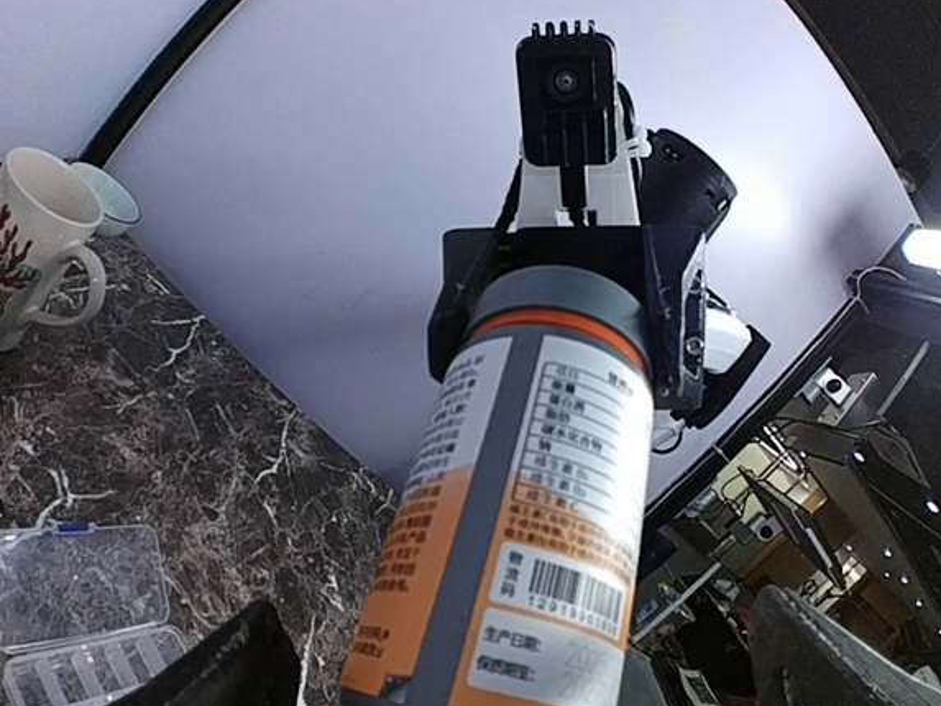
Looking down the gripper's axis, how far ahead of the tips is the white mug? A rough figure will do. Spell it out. twenty-two centimetres
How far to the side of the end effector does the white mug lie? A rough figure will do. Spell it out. left by thirty-three centimetres
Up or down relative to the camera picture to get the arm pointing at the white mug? up
